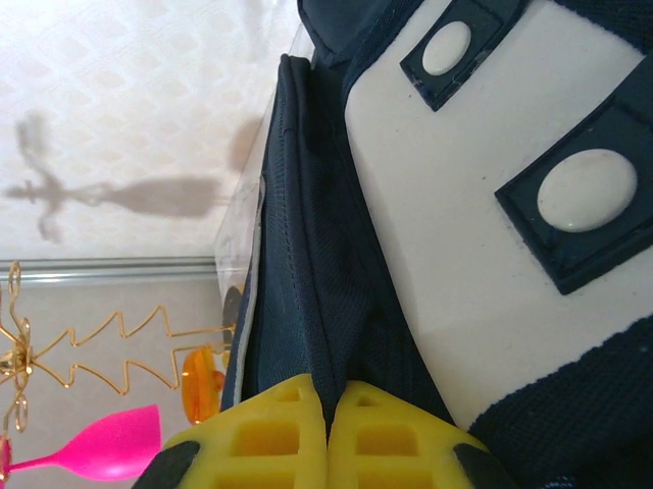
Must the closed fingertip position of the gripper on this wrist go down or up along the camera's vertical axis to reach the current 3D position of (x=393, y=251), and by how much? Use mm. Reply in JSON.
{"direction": "up", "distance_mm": 35}

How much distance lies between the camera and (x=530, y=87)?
0.283 feet

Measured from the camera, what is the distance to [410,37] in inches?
4.62

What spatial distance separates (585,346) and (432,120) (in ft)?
0.213

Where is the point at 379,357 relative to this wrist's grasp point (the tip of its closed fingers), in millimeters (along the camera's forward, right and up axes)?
(2, 12, 10)

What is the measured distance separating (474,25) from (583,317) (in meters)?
0.073

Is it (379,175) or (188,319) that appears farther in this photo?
(188,319)

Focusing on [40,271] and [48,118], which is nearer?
[48,118]

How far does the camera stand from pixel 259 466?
0.059m

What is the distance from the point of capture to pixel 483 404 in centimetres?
8.2

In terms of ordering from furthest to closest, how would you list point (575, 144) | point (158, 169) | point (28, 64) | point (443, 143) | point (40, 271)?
point (40, 271) → point (158, 169) → point (28, 64) → point (443, 143) → point (575, 144)

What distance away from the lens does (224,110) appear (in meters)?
0.532

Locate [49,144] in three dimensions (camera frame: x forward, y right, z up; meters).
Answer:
(0.496, -0.345, 0.130)

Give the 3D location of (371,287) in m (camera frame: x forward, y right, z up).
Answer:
(0.106, 0.012, -0.011)

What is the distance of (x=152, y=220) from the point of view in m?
0.700

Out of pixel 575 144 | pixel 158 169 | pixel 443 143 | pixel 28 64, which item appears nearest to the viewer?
pixel 575 144

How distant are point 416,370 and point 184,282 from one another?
81.9 centimetres

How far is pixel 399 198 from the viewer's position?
10.9 centimetres

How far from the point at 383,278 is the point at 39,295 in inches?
31.76

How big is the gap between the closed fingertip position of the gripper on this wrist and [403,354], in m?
0.021

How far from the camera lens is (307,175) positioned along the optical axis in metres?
0.119

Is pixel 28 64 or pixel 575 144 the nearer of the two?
pixel 575 144

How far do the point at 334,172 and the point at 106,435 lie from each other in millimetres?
519

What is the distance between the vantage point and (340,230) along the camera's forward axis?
0.112 m

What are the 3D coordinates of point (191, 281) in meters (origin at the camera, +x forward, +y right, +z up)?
(0.857, -0.288, -0.072)

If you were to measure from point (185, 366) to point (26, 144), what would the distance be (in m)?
0.334

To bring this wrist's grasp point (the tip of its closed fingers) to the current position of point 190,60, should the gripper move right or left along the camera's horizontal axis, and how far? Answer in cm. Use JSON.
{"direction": "left", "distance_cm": 15.6}
